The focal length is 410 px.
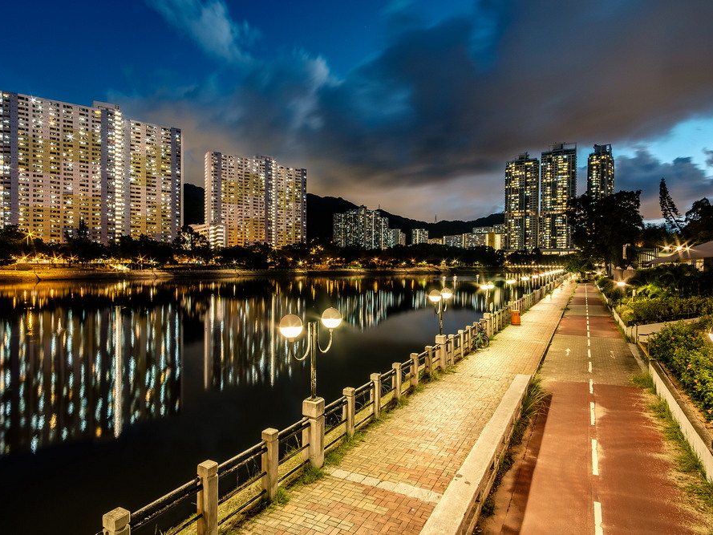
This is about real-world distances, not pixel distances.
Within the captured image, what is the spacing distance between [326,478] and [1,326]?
42.1 meters

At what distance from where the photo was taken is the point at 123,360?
85.0 ft

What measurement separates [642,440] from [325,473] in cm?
723

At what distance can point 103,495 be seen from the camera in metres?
11.1

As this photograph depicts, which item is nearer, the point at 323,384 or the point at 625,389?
the point at 625,389

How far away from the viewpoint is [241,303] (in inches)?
2232

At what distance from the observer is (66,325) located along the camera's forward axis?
36.9m

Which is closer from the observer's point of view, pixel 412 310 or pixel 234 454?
pixel 234 454

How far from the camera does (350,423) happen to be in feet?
30.1

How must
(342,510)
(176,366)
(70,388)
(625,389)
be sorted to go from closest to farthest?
(342,510) → (625,389) → (70,388) → (176,366)

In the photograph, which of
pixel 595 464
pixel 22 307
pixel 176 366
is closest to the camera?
pixel 595 464

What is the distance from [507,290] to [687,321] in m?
64.1

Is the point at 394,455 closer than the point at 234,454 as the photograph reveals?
Yes

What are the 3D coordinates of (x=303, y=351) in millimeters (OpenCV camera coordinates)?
(-3761, 6010, 29150)

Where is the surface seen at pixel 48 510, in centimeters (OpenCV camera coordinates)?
(-791, 625, 1050)

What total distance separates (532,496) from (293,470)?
4237mm

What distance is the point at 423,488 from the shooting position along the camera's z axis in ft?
23.3

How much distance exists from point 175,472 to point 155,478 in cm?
54

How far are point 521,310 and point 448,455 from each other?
26.4 meters

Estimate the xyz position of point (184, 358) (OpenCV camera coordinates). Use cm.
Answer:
(-1131, 605, 2699)

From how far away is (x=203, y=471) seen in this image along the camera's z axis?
18.8ft

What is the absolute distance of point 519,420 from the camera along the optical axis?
10032mm

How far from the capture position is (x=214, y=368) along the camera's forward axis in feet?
80.9
